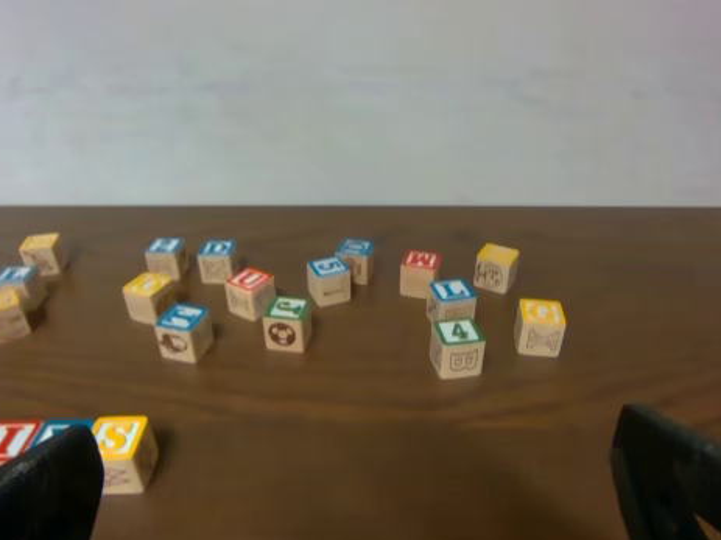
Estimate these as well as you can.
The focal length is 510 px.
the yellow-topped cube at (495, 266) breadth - 1.3 in
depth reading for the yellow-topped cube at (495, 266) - 17.3 in
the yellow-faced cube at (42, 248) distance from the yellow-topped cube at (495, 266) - 16.6 in
